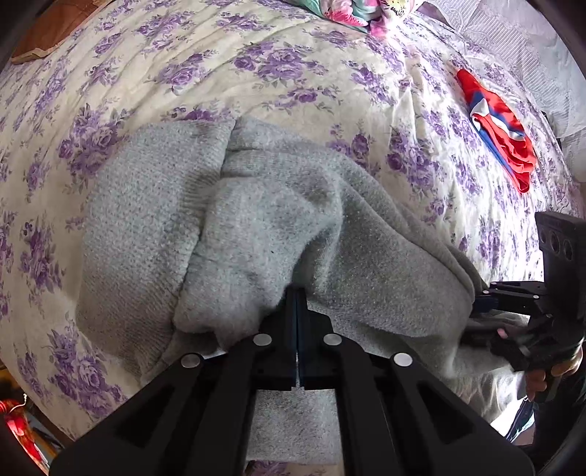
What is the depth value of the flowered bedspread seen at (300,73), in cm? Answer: Maybe 15.0 cm.
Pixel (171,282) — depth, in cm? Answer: Around 8.4 cm.
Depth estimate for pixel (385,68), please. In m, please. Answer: Approximately 0.185 m.
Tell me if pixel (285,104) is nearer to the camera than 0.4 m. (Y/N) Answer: Y
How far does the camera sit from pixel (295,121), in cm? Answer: Estimated at 14.1 cm.
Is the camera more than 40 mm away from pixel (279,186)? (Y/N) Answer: Y
